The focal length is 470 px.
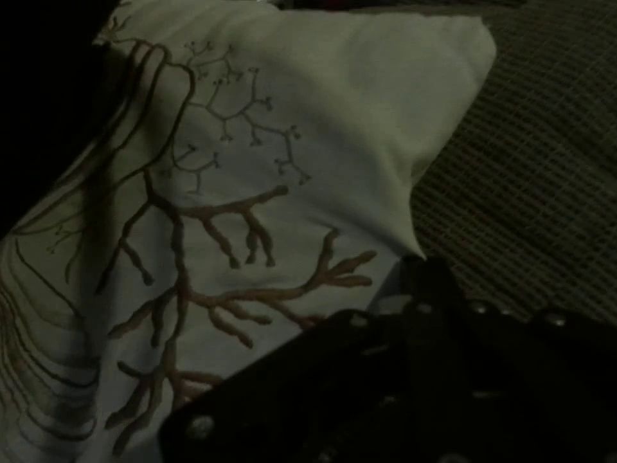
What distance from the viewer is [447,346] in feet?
0.332

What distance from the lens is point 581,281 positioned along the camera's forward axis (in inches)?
8.33

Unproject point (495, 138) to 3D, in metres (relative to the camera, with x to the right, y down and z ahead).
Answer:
(0.097, -0.048, 0.239)

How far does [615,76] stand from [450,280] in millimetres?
168

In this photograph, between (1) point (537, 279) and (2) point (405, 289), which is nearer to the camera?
(2) point (405, 289)

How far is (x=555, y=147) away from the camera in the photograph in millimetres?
228

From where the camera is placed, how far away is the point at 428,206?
0.798 ft

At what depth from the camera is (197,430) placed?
8.6 cm

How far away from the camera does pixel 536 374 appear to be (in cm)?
9.0

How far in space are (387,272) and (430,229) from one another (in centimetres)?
8.8

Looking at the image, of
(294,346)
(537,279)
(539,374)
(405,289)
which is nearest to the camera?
(539,374)

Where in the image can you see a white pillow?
(288, 148)

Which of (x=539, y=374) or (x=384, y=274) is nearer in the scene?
(x=539, y=374)

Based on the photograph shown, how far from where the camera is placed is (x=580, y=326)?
11.3cm

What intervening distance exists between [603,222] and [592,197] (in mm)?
13

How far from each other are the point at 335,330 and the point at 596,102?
19.9cm

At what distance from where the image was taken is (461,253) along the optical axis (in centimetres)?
23.1

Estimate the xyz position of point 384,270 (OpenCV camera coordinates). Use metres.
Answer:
(0.026, 0.013, 0.160)
